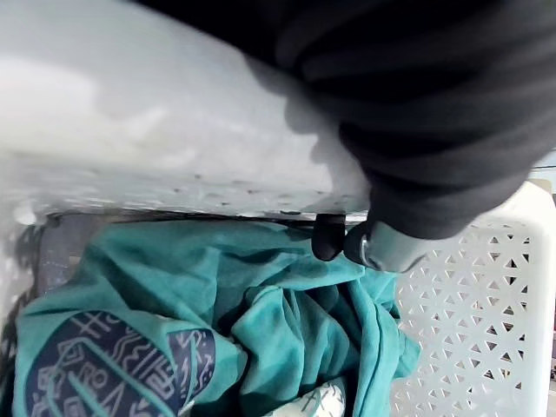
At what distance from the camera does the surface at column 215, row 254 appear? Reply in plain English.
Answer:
Looks like 116 mm.
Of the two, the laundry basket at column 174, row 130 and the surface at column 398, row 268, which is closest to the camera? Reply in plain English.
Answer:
The laundry basket at column 174, row 130 is closest.
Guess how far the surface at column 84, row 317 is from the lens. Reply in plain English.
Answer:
Estimated at 83 mm.
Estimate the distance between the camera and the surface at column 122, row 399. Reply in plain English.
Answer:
Estimated at 75 mm.
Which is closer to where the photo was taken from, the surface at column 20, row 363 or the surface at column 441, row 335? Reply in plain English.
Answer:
The closer one is the surface at column 20, row 363.
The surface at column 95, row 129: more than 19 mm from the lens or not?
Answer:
Yes
